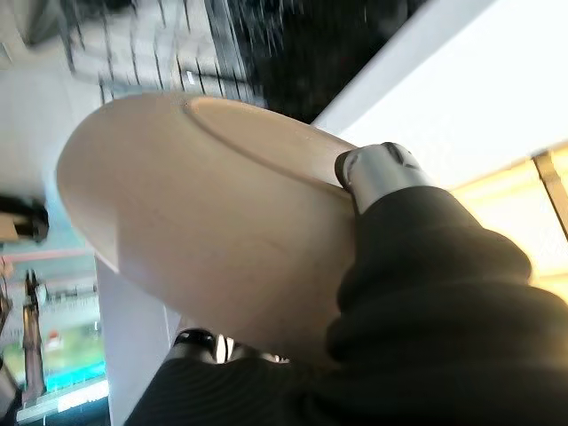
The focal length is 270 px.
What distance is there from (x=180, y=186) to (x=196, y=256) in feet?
0.073

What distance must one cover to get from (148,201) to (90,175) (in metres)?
0.024

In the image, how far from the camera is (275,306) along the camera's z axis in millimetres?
78

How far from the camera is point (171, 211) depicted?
0.083 m

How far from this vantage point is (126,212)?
0.281 ft

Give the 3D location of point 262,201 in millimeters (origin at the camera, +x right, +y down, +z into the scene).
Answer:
(-5, -4, 83)

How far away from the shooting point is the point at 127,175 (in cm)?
8.7

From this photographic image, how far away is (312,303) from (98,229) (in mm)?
73

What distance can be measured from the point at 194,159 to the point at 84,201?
3.9cm

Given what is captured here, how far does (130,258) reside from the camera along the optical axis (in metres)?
0.086

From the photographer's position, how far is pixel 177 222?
82 mm

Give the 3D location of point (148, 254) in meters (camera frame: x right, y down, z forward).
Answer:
(-0.040, 0.012, 0.084)

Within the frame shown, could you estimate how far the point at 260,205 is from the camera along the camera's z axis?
3.22 inches

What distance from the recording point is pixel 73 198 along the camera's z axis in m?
0.091

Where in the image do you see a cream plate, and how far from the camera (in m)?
(204,231), 0.081 m
